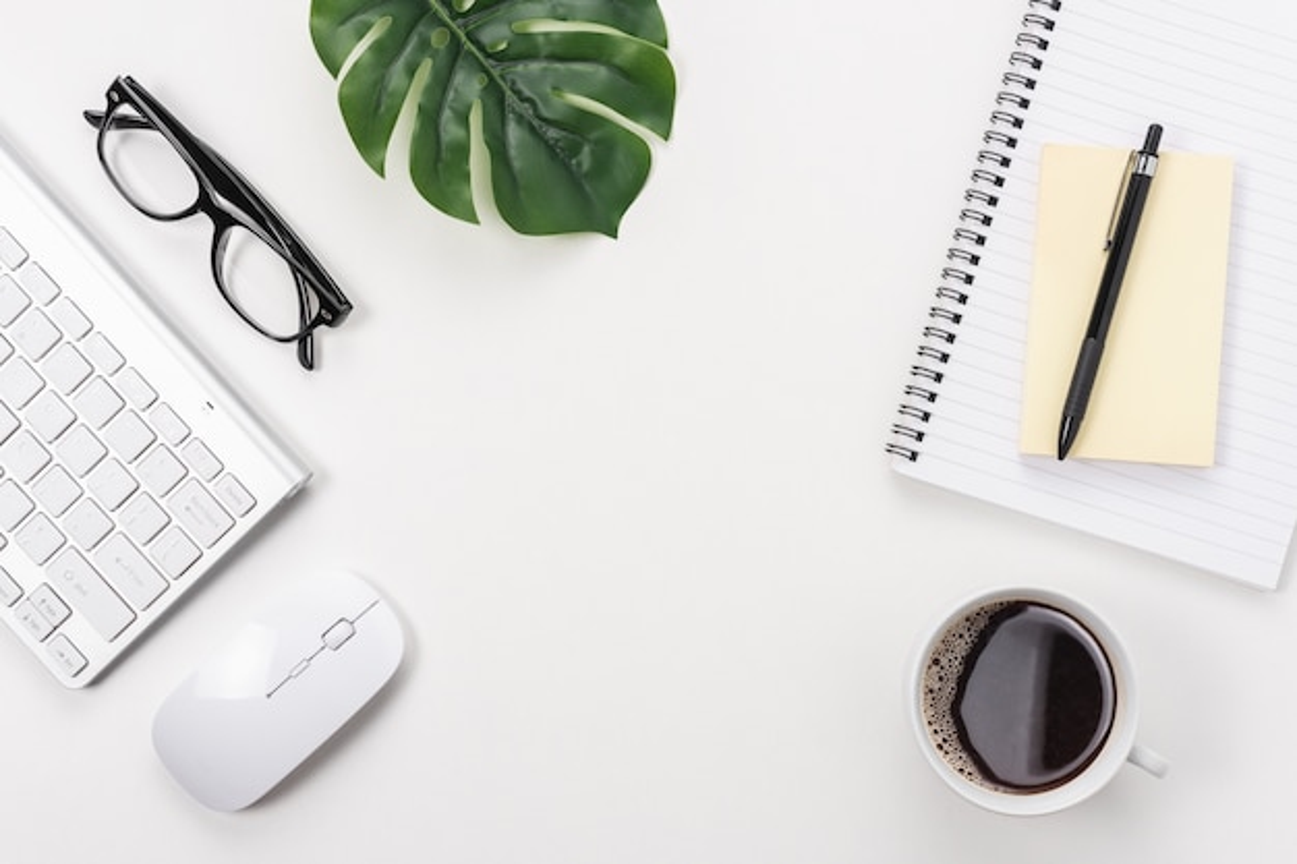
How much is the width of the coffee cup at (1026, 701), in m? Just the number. 0.09
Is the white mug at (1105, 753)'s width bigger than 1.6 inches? yes
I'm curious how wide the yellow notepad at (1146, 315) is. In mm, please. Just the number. 77
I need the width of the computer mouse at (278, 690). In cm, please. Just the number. 6
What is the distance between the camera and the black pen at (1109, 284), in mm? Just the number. 775
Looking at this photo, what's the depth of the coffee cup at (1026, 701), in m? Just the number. 0.77
